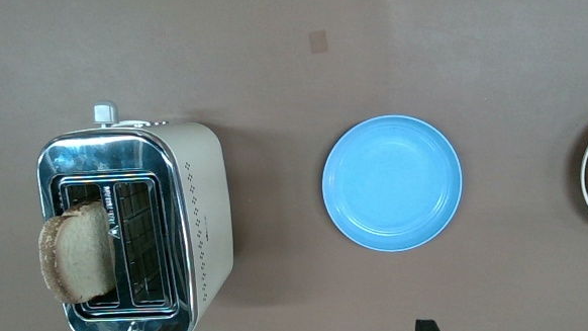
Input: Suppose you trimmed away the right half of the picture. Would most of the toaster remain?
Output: yes
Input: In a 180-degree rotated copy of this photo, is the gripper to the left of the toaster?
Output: yes
